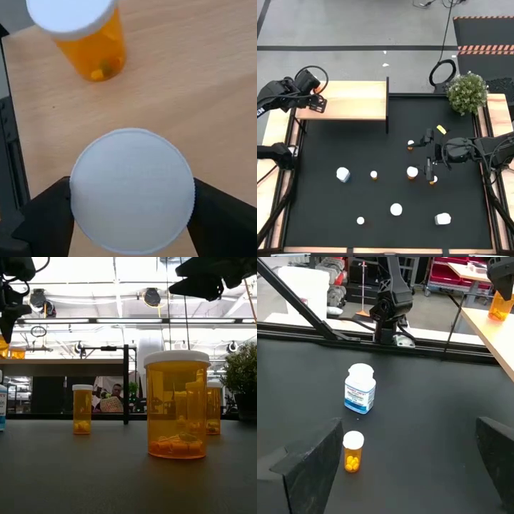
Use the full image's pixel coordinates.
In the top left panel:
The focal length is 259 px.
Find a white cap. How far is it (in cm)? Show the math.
Location: (131, 191)
Opposite edges: (132, 128), (132, 254)
Size in pixels = 254 - 128 = 126 px
True size ≈ 4.3 cm
Distance = focal length × true size / size in pixels = 259 × 4.3 / 126 = 8.8 cm
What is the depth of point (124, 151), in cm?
9.2
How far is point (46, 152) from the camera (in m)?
0.170
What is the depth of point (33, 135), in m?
0.175
